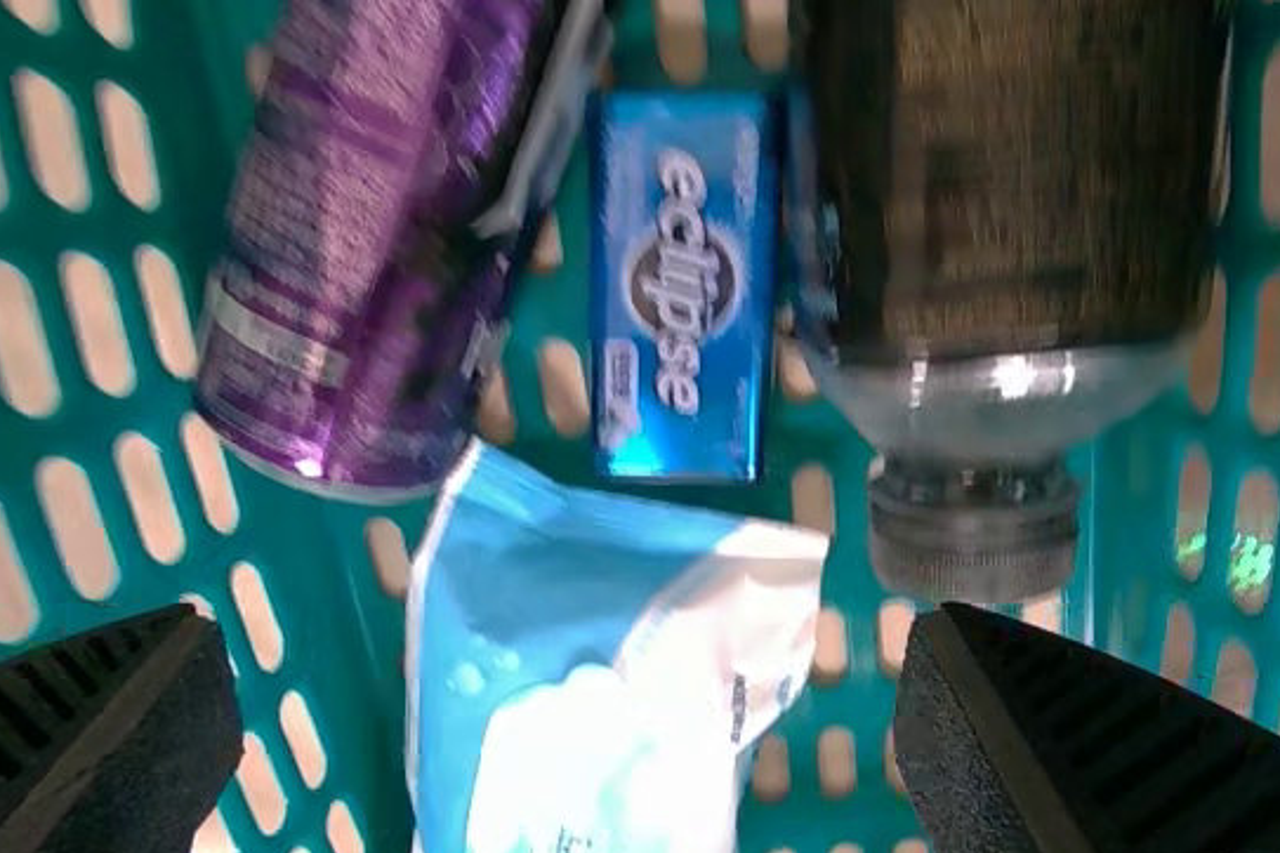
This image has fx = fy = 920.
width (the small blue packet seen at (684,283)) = 0.037 m.
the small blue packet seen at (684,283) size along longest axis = 0.077 m.
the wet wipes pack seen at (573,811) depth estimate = 0.198 m.
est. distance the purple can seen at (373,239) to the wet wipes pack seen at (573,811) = 0.121 m.
